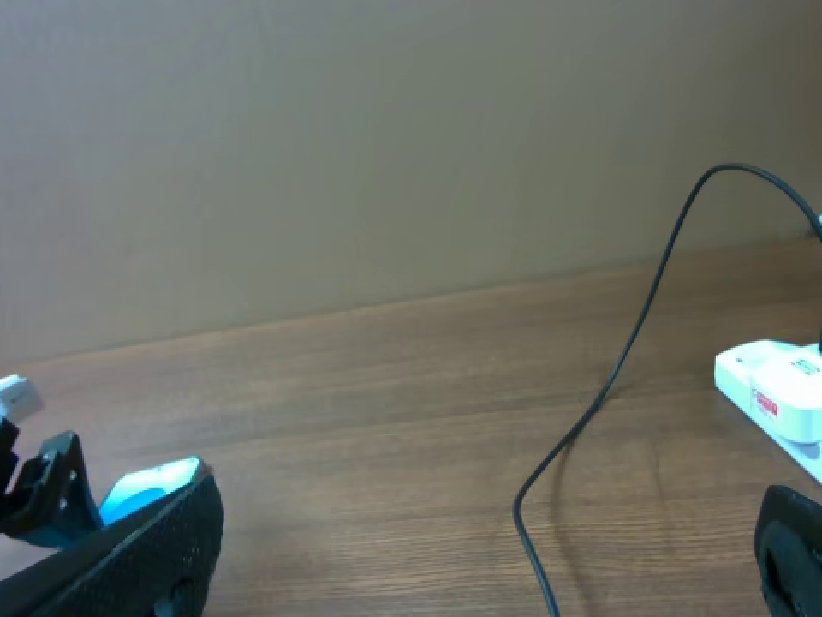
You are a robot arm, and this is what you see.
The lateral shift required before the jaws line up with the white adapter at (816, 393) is seventeen centimetres to the right.
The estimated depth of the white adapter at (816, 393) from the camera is twenty-nine centimetres.
